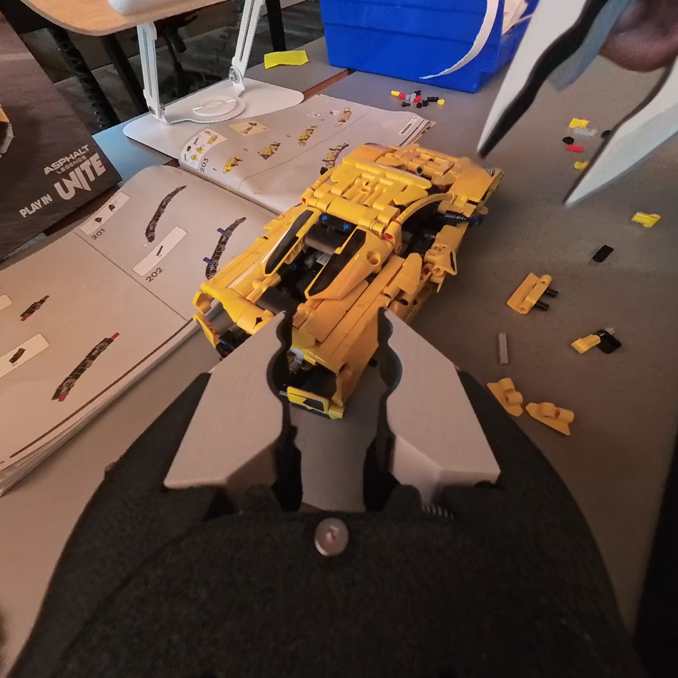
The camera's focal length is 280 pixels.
Distance to point 106,306 exceeds distance to point 28,513 by how much, in inches? Just the number.

2.7

Report the point-to-point distance between point 89,402 and point 614,417. Report lengths in inches. Just the number.

12.6

For point 141,275 and point 89,402, whose distance to the camera is larger?

point 141,275

